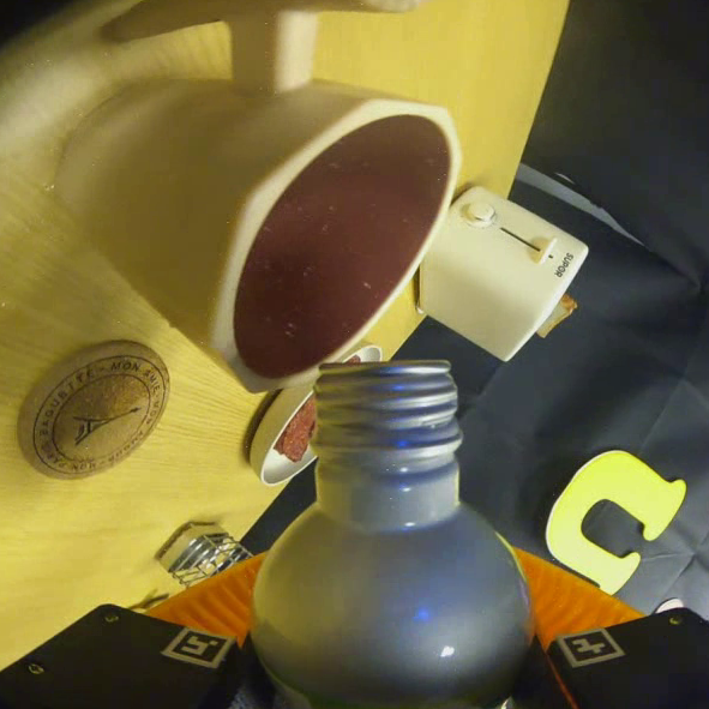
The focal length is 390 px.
<question>Out of the small shiny ribbed metal cap located at (389,409) and the white toy toaster located at (500,269), which is closer in?</question>
<answer>The small shiny ribbed metal cap</answer>
<question>I'd like to know the width of the small shiny ribbed metal cap located at (389,409). Answer in cm.</question>
<answer>~2.9 centimetres</answer>
<question>If I drew a straight line from the small shiny ribbed metal cap located at (389,409) to the printed emblem located at (94,410), how long would it be? Answer in cm.</question>
<answer>~17.8 centimetres</answer>
